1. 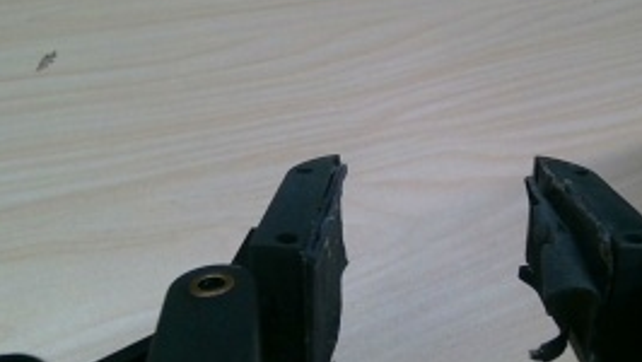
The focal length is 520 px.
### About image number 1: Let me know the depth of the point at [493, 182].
The camera sees the point at [493, 182] at a depth of 221 millimeters.

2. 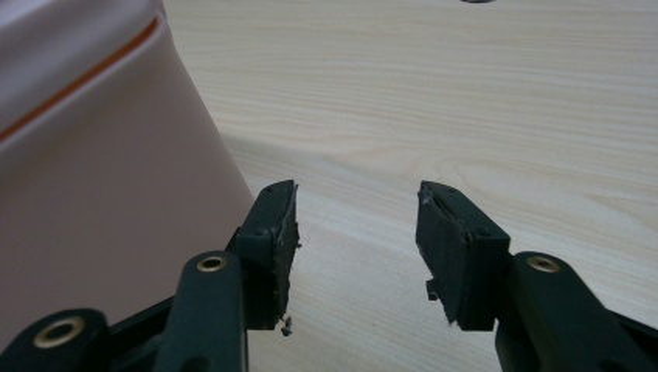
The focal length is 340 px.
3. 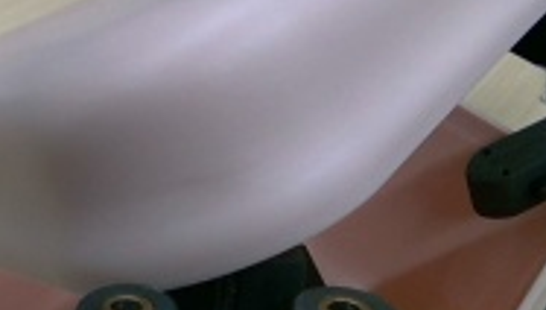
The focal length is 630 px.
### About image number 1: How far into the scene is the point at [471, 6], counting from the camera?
The point at [471, 6] lies at roughly 319 millimeters from the camera.

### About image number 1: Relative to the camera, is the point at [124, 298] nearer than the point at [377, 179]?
Yes.

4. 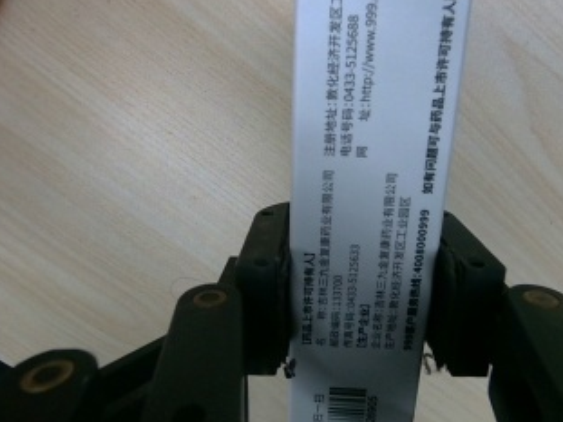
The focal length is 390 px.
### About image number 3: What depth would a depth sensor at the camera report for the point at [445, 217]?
Relative to the camera, the point at [445, 217] sits at a depth of 305 millimeters.

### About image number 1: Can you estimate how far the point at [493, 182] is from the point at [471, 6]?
The direct distance between the point at [471, 6] and the point at [493, 182] works out to 150 millimeters.

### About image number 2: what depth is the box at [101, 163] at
The box at [101, 163] has a depth from the camera of 99 millimeters.

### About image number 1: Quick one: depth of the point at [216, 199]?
The distance between the lens and the point at [216, 199] is 215 millimeters.

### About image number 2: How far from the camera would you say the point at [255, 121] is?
The point at [255, 121] appears at a camera distance of 286 millimeters.

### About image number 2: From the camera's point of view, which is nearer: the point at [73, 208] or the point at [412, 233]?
Weighing the point at [73, 208] against the point at [412, 233] for camera distance, the nearer is the point at [73, 208].

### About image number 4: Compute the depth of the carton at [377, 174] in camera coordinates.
As far as I can tell, the carton at [377, 174] is 73 millimeters from the camera.

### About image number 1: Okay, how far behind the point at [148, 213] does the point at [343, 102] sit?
Along the optical axis, the point at [343, 102] lies beyond the point at [148, 213] by 44 millimeters.

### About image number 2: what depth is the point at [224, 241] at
The camera's distance to the point at [224, 241] comes out to 161 millimeters.

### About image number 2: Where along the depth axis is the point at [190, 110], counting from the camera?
The range from the camera to the point at [190, 110] is 123 millimeters.

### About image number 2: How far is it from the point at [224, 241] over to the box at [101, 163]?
As the crow flies, the point at [224, 241] to the box at [101, 163] is 72 millimeters.

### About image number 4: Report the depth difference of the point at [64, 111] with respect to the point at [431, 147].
Along the optical axis, the point at [64, 111] is offset behind the point at [431, 147] by 97 millimeters.

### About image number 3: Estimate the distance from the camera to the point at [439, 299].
The camera sees the point at [439, 299] at a depth of 312 millimeters.

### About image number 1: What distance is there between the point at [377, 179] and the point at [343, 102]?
Measured in 3D, the distance from the point at [377, 179] to the point at [343, 102] is 51 millimeters.

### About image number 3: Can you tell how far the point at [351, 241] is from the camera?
The camera is separated from the point at [351, 241] by 346 millimeters.

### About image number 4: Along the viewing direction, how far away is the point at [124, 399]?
The point at [124, 399] has a depth from the camera of 63 millimeters.

